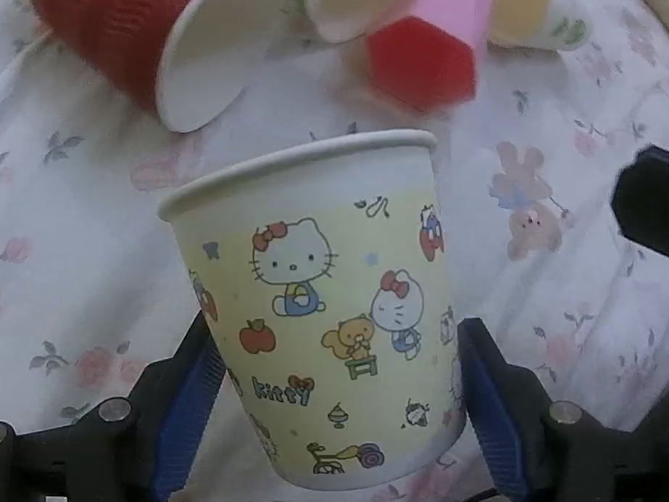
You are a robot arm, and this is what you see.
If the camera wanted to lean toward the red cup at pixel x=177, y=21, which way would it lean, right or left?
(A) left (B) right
(A) left

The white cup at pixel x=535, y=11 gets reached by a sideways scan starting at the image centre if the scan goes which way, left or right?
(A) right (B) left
(A) right

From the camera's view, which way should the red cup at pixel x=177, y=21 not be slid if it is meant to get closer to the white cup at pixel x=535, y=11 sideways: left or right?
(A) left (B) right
(A) left

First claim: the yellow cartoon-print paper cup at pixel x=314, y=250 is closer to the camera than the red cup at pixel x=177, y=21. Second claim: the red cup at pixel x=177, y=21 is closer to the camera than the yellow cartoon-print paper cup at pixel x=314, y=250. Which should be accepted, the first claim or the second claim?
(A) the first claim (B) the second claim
(A) the first claim

